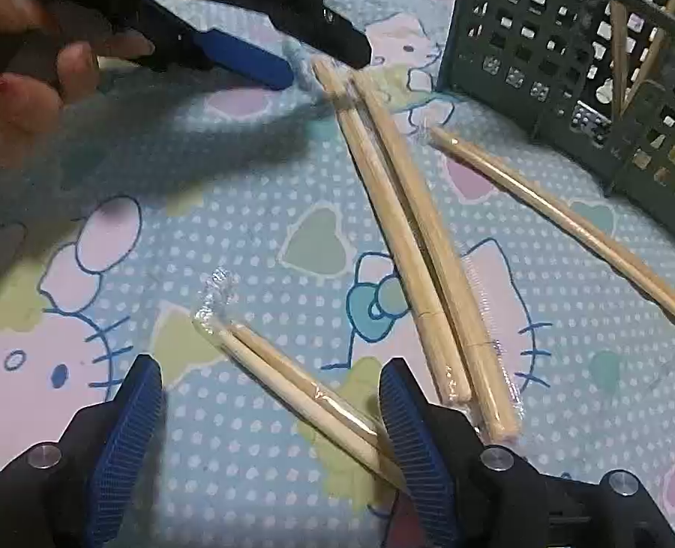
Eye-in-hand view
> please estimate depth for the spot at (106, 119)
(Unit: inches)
7.9
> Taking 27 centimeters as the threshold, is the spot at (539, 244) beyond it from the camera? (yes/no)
No
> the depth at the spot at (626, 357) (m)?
0.156
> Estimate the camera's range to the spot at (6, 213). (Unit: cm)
16.5
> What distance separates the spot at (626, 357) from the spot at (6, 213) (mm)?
270
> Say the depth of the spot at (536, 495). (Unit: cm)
7.1
